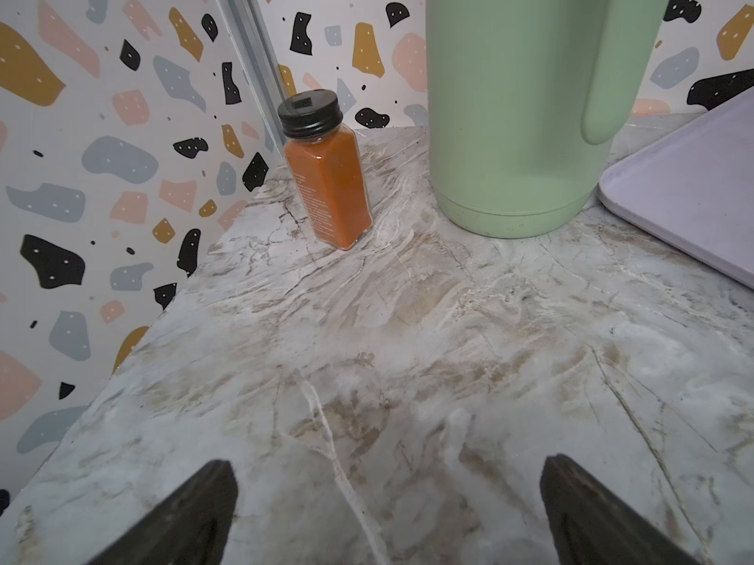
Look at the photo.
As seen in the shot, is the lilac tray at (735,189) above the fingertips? yes
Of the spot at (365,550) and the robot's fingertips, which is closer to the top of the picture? the robot's fingertips
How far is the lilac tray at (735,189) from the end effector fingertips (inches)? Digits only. 13.2
